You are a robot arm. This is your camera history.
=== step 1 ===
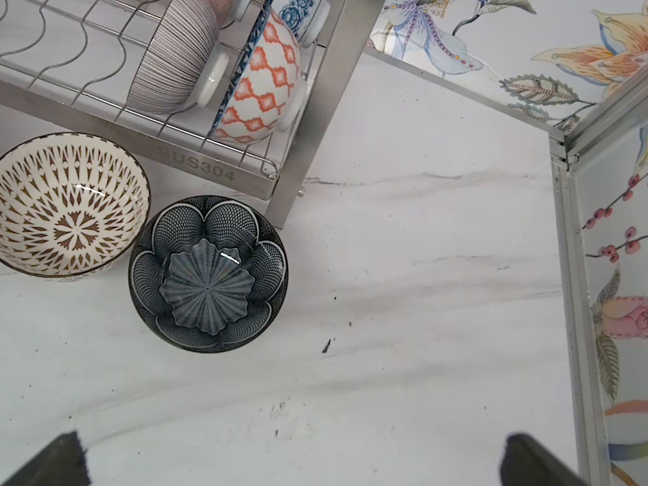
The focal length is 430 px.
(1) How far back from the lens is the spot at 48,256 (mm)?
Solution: 310 mm.
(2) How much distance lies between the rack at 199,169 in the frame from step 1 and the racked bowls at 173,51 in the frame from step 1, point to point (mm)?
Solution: 87 mm.
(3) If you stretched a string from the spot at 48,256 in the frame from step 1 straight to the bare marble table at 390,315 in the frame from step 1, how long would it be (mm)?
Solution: 290 mm.
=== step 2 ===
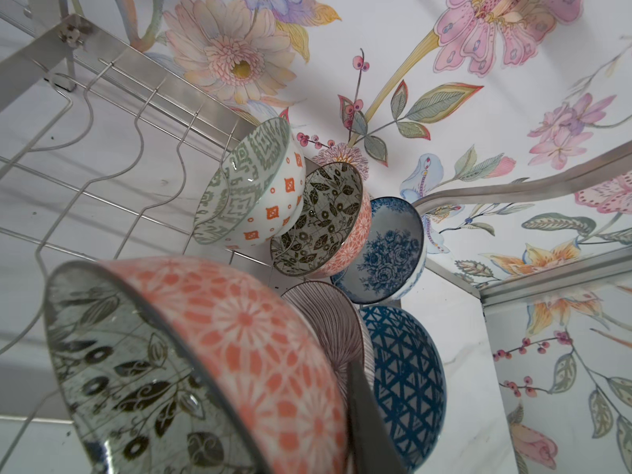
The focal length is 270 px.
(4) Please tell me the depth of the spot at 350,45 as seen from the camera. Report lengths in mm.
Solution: 273 mm.
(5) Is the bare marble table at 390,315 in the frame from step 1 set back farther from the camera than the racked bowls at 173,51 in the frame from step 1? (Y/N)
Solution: Y.
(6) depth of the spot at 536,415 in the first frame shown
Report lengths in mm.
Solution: 409 mm.
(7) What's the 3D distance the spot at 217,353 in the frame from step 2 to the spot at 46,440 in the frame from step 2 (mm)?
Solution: 204 mm.
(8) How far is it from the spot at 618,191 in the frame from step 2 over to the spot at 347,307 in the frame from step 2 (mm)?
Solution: 459 mm.
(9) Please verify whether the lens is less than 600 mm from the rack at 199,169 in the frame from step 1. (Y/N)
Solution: Y.
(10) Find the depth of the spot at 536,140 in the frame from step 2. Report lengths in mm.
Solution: 324 mm.
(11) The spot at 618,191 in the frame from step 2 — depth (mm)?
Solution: 357 mm.
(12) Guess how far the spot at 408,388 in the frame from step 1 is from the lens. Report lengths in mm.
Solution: 380 mm.
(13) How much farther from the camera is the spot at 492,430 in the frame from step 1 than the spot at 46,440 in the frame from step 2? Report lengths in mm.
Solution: 216 mm.
